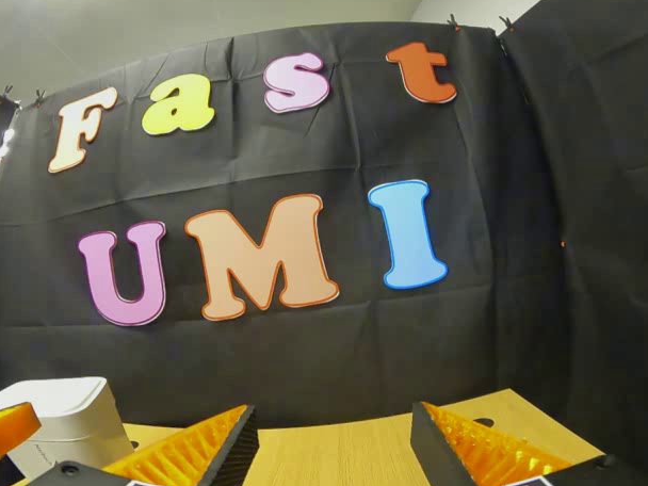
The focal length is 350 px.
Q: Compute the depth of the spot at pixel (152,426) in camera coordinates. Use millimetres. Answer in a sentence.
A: The depth at the spot at pixel (152,426) is 832 millimeters.
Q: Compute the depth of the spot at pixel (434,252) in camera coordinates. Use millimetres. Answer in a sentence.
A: The depth at the spot at pixel (434,252) is 954 millimeters.
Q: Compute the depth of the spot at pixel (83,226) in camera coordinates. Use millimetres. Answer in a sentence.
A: The depth at the spot at pixel (83,226) is 844 millimeters.
